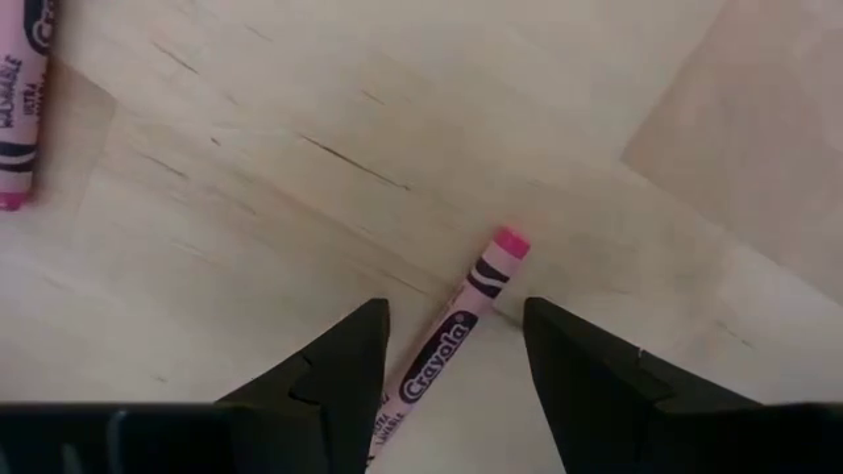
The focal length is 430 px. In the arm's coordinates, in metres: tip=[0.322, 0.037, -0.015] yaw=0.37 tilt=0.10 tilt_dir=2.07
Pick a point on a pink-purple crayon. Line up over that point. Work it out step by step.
Pink-purple crayon: at (453, 345)
Where the gripper would land: (462, 312)
Error right in the picture ≈ -0.002 m
Error up in the picture ≈ -0.003 m
Picture right, in the arm's axes = (cos(yaw), sin(yaw)) = (cos(0.37), sin(0.37)) = (0.932, 0.362)
Picture up, in the arm's axes = (-sin(yaw), cos(yaw)) = (-0.362, 0.932)
Move = error right × picture right + error up × picture up = -0.002 × (0.932, 0.362) + (-0.003) × (-0.362, 0.932) = (-0.001, -0.004) m
New position = tip + move = (0.322, 0.037) + (-0.001, -0.004) = (0.321, 0.033) m
Length of the move = √((-0.001)² + (-0.004)²) = 0.004 m
Lined up to begin with (within 0.02 m)? 0.004 < 0.02, so yes
